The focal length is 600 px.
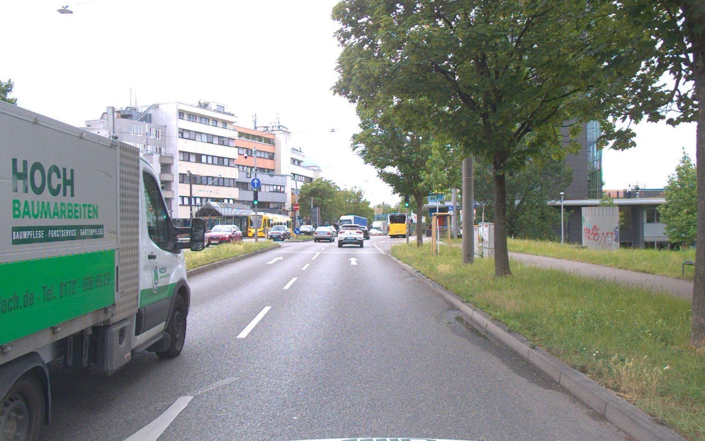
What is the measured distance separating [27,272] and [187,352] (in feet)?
13.6

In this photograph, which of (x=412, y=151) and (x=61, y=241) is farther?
(x=412, y=151)

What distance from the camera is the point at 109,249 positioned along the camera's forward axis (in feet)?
15.4

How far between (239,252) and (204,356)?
19568mm

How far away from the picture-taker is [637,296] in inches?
383

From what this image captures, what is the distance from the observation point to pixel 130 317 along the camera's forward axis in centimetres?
519

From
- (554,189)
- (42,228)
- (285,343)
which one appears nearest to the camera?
(42,228)

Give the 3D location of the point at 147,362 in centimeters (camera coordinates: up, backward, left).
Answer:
(-130, -579, 198)

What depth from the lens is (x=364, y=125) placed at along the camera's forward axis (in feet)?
105

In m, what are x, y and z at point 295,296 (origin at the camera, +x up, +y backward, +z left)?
(-1.53, -12.65, 1.22)

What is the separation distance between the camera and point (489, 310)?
9474 millimetres

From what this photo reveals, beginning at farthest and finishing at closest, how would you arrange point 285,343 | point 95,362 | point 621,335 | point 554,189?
1. point 554,189
2. point 285,343
3. point 621,335
4. point 95,362

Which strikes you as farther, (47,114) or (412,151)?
(412,151)

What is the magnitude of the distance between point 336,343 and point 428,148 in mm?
21353

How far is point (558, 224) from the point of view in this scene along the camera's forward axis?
171ft

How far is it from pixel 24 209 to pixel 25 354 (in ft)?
2.53

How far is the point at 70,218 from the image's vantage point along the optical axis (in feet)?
12.2

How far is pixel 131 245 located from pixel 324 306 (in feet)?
19.4

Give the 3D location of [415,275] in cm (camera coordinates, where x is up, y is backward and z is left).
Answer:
(-155, -1776, -187)

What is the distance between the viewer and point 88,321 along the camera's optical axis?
430 cm

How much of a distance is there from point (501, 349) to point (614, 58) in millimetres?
3649

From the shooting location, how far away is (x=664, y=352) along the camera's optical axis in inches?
231

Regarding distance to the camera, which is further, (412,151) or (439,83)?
(412,151)
